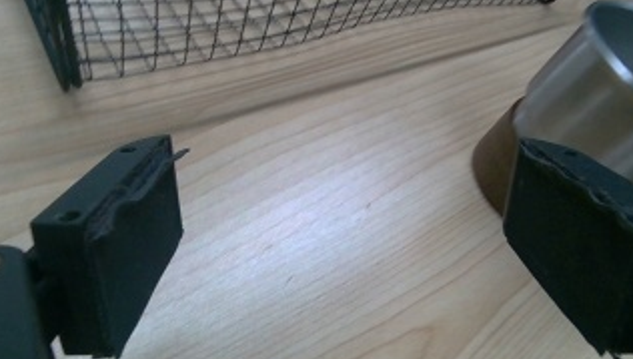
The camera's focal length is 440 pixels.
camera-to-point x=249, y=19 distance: 9.3 inches.
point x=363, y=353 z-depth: 6.1 inches.
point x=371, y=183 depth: 7.8 inches.
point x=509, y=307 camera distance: 7.2 inches.
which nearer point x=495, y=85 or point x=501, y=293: Point x=501, y=293.
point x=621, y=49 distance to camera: 7.8 inches.
